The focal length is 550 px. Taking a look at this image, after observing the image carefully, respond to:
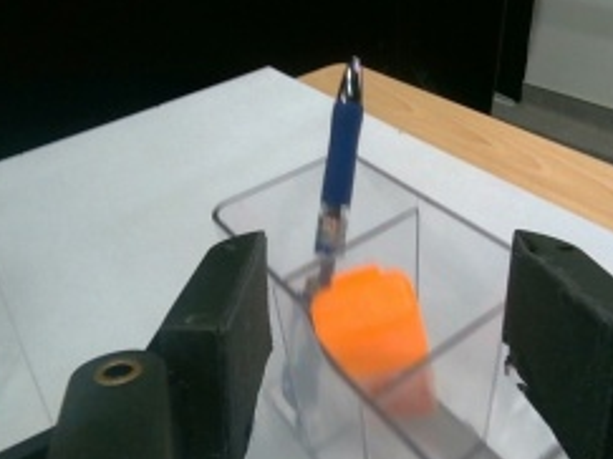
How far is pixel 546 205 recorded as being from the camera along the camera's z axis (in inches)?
13.36

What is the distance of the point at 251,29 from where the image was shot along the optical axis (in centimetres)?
105.3

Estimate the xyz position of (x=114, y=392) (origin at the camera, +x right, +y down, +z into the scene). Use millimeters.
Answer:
(-22, 19, 65)

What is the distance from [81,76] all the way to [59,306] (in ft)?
2.142

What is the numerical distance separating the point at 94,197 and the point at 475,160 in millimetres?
289

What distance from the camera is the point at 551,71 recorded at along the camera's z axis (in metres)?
1.757

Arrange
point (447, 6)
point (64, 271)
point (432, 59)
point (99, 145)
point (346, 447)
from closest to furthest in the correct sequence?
1. point (346, 447)
2. point (64, 271)
3. point (99, 145)
4. point (447, 6)
5. point (432, 59)

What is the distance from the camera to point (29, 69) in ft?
2.672

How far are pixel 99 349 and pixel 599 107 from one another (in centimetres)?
176.6

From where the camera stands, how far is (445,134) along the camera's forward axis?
0.466 metres

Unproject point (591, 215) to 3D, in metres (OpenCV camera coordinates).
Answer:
(0.192, -0.009, 0.357)

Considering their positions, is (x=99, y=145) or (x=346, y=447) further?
(x=99, y=145)

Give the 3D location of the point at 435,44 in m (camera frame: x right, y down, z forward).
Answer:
(0.330, -0.473, 1.391)

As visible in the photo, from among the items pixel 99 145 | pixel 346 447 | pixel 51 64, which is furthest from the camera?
pixel 51 64

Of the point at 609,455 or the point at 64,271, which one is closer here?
the point at 609,455

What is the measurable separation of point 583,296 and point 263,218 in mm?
141

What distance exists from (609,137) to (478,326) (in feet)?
5.798

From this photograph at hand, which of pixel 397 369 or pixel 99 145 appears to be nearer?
pixel 397 369

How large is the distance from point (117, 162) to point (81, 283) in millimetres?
143

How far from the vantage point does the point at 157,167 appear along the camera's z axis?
16.92 inches

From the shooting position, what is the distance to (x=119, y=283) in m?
0.326

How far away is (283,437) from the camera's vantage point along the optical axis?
0.759ft

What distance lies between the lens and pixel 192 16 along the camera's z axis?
95.8cm
